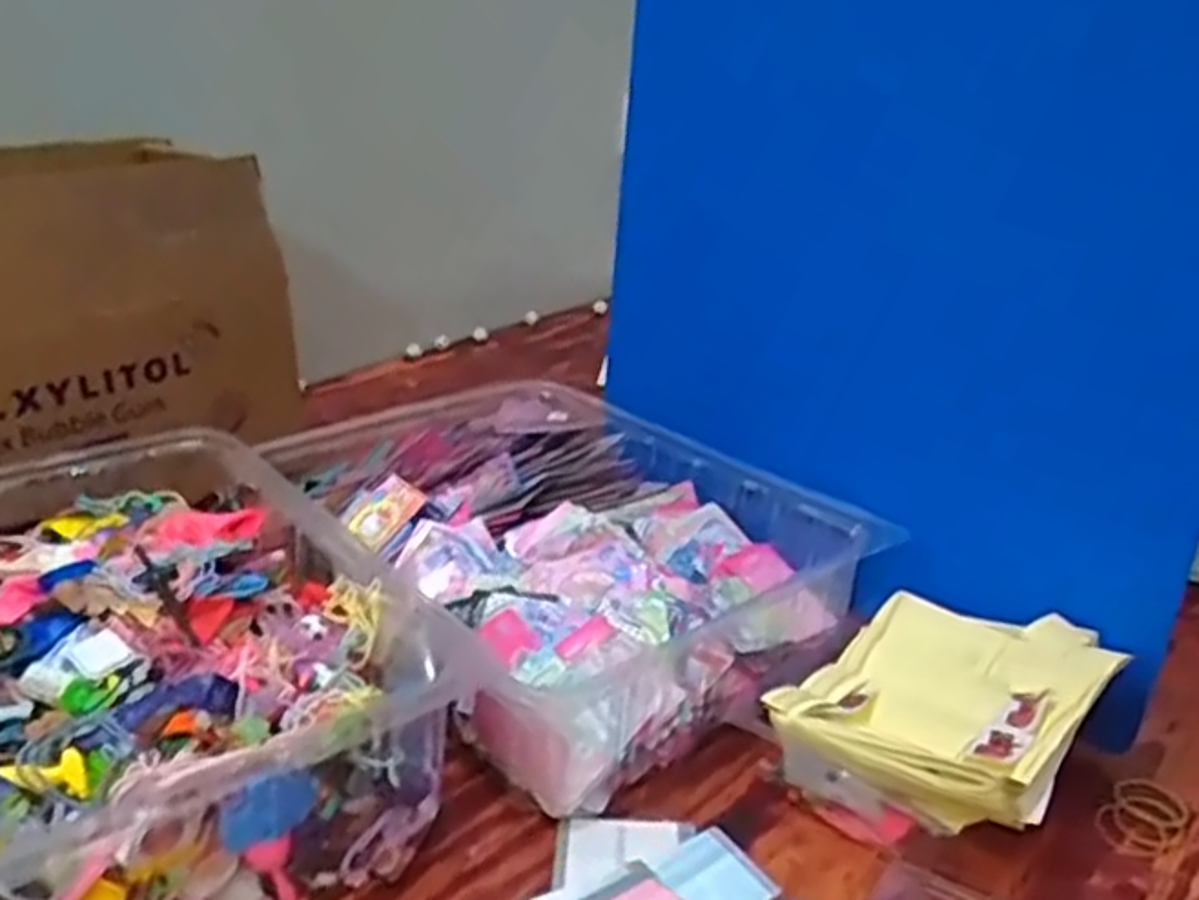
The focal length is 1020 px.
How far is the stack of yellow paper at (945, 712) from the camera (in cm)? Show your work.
Endpoints: (784, 686), (1039, 824)
Real size ≈ 19.0 cm
Apparent size = sqrt((1039 - 784)^2 + (824 - 686)^2) = 290 px
Distance = focal length * real size / apparent size = 1020 * 19.0 / 290 = 66.8 cm
